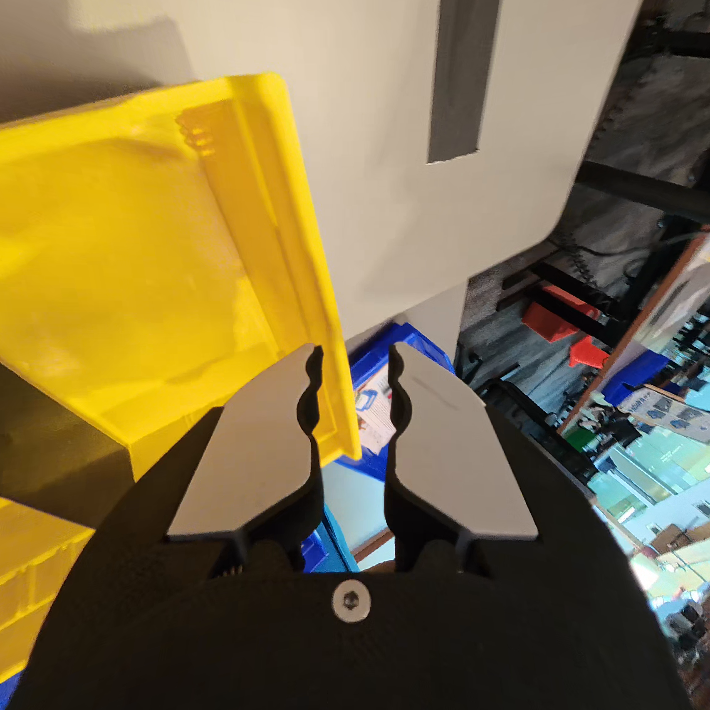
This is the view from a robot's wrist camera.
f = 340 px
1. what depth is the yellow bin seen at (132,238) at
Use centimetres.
17.2 centimetres
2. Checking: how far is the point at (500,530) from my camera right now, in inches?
2.4 inches
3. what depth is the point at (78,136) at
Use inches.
3.2 inches
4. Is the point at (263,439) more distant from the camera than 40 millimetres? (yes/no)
yes
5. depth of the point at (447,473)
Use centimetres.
7.3 centimetres
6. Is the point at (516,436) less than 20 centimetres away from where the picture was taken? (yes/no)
yes
